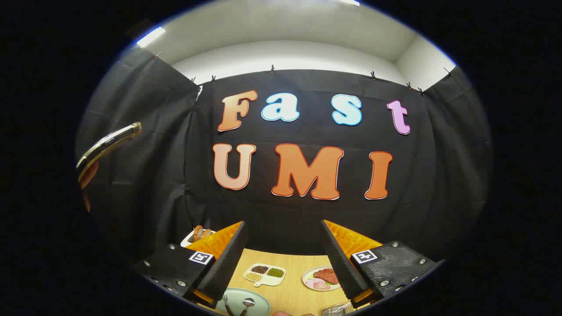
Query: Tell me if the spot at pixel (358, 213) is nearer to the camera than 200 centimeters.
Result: Yes
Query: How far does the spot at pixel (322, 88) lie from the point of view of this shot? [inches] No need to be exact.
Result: Around 31 inches
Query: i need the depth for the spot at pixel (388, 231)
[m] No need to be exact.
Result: Around 0.63 meters
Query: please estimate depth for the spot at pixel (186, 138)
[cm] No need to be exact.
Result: Around 87 centimeters
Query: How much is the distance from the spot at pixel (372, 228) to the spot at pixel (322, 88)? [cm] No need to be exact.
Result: Around 104 centimeters
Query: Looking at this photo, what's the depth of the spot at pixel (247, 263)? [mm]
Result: Around 521 millimeters
